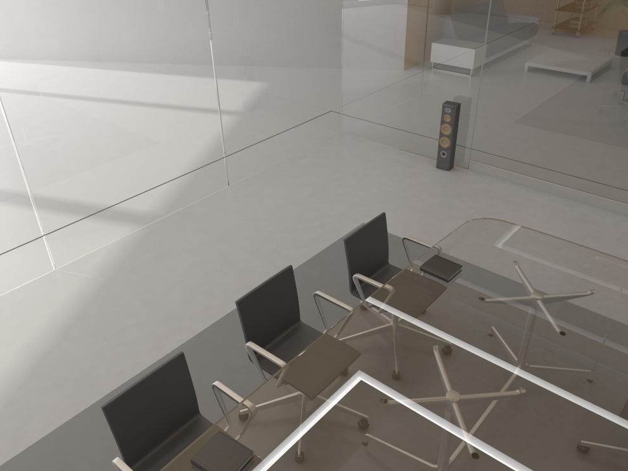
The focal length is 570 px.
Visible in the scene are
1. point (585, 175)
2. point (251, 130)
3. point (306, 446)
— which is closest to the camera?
point (306, 446)

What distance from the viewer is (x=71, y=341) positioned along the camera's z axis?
3.87 metres

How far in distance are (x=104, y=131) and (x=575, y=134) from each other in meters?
4.06

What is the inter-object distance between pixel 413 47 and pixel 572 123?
1763 mm

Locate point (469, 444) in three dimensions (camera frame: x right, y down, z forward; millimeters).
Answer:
(613, 825, 2232)

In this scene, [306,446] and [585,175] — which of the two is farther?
[585,175]

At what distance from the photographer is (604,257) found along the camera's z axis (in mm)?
3295

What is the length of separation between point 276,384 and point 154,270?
2.34 metres

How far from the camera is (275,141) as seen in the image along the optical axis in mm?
6097

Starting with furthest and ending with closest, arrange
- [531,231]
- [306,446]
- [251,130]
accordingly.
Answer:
1. [251,130]
2. [531,231]
3. [306,446]

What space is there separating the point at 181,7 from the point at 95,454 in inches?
136

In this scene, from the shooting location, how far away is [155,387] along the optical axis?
2518mm

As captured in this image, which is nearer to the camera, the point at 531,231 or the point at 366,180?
the point at 531,231

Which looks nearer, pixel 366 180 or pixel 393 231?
pixel 393 231

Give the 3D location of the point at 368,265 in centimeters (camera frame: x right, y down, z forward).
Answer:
(35, 19, 362)

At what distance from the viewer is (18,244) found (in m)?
4.29

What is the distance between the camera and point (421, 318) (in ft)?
9.43

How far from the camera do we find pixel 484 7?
16.9ft

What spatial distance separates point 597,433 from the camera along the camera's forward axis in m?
2.26

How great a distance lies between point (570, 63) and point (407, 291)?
305 cm

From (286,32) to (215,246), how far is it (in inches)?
92.9

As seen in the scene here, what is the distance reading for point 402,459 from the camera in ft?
7.15

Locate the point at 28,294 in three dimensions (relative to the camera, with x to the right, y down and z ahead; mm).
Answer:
(-2181, 451, 4323)
